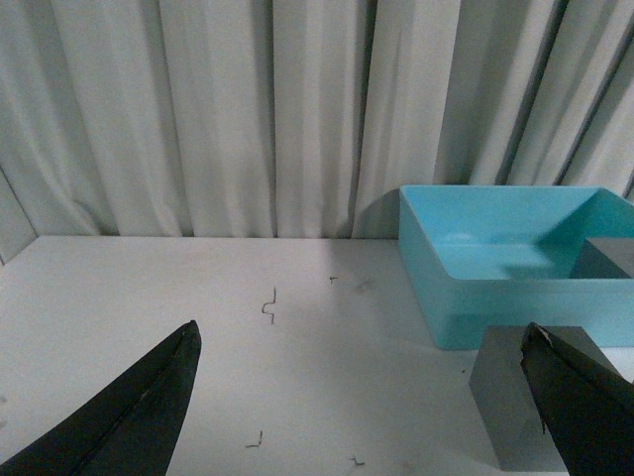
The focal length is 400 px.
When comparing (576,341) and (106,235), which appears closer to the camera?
(576,341)

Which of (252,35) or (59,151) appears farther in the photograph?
(59,151)

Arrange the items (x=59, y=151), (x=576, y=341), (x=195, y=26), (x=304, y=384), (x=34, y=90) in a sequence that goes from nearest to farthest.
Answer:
(x=576, y=341) → (x=304, y=384) → (x=195, y=26) → (x=34, y=90) → (x=59, y=151)

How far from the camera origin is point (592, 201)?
59.7 cm

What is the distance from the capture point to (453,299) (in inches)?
15.50

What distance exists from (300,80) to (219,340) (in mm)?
328

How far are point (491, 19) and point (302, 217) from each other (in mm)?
360

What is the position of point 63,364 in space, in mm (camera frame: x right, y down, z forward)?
(-275, 131, 425)

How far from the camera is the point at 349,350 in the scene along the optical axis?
444mm

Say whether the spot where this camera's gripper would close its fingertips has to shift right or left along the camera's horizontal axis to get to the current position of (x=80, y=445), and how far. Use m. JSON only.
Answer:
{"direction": "left", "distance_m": 0.046}

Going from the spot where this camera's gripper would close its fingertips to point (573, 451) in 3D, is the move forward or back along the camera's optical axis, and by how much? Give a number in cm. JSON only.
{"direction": "back", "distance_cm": 1.9}

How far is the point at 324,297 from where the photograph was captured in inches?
20.59

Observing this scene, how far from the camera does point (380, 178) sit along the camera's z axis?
577 mm

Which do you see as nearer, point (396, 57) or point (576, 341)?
point (576, 341)

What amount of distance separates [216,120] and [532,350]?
50.5 centimetres

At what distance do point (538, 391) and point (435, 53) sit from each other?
0.47m

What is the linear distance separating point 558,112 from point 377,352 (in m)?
0.40

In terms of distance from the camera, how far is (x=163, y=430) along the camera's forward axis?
82 mm

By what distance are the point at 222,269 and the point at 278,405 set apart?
24.8cm

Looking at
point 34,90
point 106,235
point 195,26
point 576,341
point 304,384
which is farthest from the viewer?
point 106,235

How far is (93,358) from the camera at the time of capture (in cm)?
43.4

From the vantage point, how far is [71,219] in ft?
2.05

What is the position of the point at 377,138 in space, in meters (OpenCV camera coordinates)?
(0.082, -0.143, 0.534)

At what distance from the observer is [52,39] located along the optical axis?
0.49 meters

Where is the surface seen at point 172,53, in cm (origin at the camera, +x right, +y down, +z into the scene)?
(-17.5, -23.1, 47.5)

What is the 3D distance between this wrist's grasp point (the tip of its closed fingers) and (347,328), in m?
0.38

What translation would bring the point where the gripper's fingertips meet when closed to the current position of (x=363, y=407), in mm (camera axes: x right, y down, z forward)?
(36, 137, 281)
